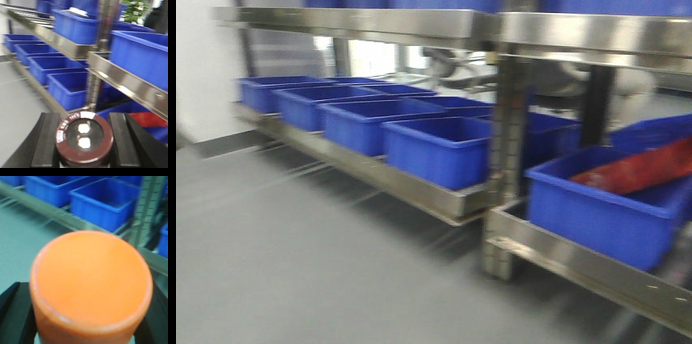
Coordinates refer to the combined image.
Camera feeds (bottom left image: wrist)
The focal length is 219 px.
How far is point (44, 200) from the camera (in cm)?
157.3
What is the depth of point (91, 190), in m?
1.548
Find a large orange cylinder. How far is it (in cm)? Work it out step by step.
Location: (90, 278)
Edges: (30, 289), (152, 289)
Size in the image = 152 - 30 = 122 px
Physical size: about 4.9 cm
Distance = focal length * physical size / size in the image = 219 * 4.9 / 122 = 8.8 cm
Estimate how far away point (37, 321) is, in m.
0.091
